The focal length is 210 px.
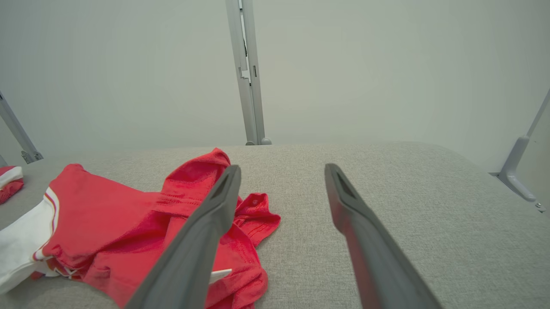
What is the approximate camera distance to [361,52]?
64.4 cm

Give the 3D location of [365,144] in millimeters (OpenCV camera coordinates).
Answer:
(199, -21, 465)

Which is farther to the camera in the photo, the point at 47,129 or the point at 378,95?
the point at 47,129

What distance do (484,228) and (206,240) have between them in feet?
1.118

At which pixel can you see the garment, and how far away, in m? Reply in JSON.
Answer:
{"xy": [120, 223], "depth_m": 0.230}

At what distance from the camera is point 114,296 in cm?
18.2

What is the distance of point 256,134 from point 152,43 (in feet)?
1.472

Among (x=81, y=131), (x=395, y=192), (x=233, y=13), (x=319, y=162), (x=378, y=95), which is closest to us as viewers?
(x=395, y=192)

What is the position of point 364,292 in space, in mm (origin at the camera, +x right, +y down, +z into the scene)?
(27, 42, 63)

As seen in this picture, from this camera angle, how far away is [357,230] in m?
0.073

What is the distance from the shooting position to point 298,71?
2.254 feet

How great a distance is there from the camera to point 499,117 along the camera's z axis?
0.697 metres

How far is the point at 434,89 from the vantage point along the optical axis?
2.218 ft

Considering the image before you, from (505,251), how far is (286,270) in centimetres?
24.6

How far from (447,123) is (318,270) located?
2.582ft

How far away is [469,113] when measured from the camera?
27.63 inches

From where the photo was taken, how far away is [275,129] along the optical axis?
795mm
